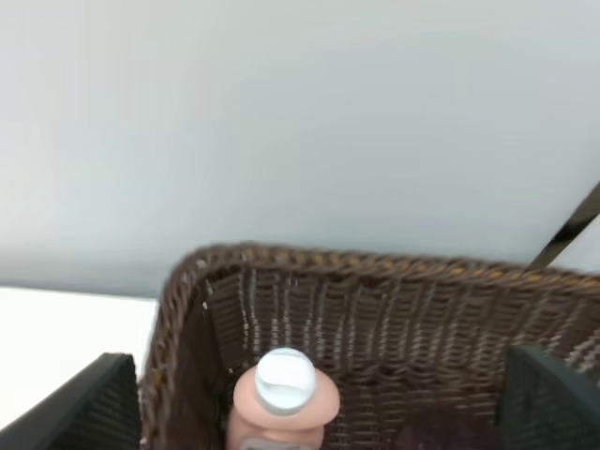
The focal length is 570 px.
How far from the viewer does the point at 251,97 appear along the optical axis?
0.947 ft

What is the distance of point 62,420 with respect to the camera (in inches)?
3.57

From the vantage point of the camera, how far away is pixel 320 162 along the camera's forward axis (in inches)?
12.88

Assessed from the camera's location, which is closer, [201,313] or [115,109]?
[115,109]

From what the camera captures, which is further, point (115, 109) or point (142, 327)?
point (142, 327)

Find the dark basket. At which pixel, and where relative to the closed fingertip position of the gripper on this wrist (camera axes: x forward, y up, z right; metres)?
(394, 299), offset (0.222, -0.013, 0.051)

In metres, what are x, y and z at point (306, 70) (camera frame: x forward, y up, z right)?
(0.275, 0.076, 0.000)

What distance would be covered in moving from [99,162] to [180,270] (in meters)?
0.08

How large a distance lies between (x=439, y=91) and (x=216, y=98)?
112 mm

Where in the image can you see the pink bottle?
(284, 384)

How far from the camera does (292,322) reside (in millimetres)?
363

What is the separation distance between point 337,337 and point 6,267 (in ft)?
0.81

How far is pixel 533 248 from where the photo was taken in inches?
15.30

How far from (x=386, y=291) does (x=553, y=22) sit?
0.17 metres

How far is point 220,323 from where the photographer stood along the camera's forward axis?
0.35 metres

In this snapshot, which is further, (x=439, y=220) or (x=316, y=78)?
(x=439, y=220)

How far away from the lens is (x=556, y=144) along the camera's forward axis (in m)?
0.31

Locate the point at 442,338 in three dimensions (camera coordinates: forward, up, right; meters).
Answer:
(0.369, -0.071, 0.088)

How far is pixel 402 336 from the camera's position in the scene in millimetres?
370
